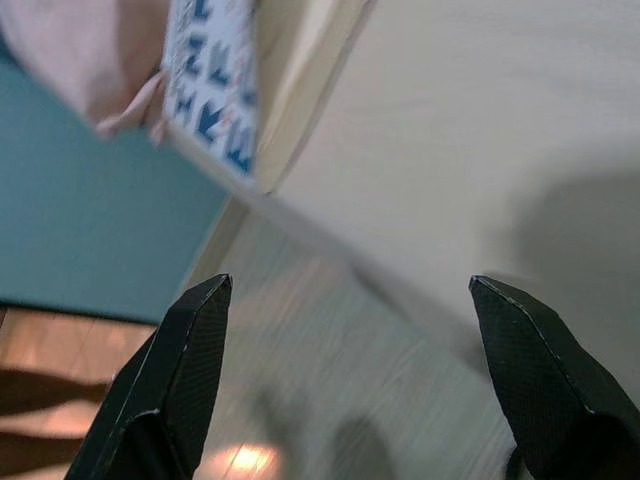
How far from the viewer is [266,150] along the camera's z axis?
21.7 centimetres

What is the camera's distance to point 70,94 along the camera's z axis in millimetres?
378

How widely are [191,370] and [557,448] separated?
0.067 m

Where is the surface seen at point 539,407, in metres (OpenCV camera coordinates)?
(0.041, 0.033, 0.076)

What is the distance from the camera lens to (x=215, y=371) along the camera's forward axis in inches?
3.48

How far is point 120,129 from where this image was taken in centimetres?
38.8

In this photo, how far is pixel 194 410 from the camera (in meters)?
0.075

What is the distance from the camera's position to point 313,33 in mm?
212

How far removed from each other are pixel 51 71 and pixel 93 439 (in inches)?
16.73

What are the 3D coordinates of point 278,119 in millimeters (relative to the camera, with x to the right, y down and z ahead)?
(-22, -59, 213)

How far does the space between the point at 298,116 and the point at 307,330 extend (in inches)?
23.74

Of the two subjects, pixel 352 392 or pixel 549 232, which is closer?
pixel 549 232

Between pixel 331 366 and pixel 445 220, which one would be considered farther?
pixel 331 366

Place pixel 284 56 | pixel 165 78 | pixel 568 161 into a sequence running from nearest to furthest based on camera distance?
pixel 568 161, pixel 284 56, pixel 165 78

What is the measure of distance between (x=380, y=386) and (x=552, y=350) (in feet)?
1.922

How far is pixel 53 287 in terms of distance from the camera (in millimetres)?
838

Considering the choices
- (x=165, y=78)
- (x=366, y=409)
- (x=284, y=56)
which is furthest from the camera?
(x=366, y=409)

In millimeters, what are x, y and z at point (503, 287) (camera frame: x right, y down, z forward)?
(43, 13, 95)

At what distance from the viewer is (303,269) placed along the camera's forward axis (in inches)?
32.38

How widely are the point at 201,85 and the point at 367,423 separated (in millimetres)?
531

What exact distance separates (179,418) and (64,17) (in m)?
0.420

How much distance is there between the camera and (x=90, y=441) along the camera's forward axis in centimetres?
6.1
